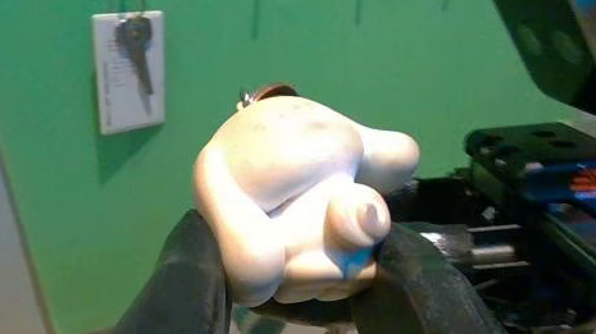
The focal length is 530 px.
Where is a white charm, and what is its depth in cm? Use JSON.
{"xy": [287, 197], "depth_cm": 9.2}
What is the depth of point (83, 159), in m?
0.402
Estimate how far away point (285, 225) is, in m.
0.090
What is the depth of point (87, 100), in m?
0.379
